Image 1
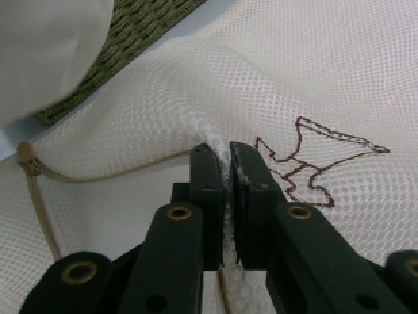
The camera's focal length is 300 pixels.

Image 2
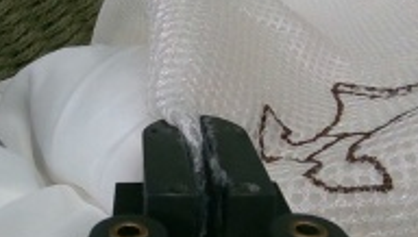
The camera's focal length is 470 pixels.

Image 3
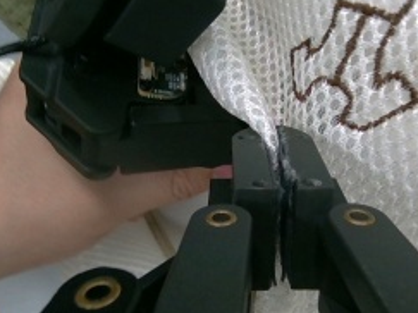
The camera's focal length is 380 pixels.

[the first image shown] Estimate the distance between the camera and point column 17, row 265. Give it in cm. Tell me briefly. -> Estimated at 16.9 cm.
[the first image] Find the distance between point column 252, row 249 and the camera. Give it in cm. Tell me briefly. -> Depth: 8.2 cm.
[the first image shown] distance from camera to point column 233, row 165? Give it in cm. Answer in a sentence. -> Its depth is about 9.6 cm.
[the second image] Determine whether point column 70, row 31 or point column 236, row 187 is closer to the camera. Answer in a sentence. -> Pretty sure it's point column 236, row 187.
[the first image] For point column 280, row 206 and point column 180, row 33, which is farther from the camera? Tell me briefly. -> Looks like point column 180, row 33.
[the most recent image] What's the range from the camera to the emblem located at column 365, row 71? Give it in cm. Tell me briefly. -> 12.0 cm from the camera.
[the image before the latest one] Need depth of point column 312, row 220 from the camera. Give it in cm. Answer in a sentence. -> It's about 7.7 cm away.
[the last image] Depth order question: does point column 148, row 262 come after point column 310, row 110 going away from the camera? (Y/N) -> Y
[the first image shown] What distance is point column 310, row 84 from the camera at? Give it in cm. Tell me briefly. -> About 25.3 cm.
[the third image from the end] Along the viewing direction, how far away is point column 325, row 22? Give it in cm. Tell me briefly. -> 27.8 cm.
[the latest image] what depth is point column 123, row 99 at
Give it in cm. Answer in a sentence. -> Point column 123, row 99 sits about 10.7 cm away.
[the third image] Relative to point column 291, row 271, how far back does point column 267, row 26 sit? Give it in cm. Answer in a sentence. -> Depth difference is 7.4 cm.
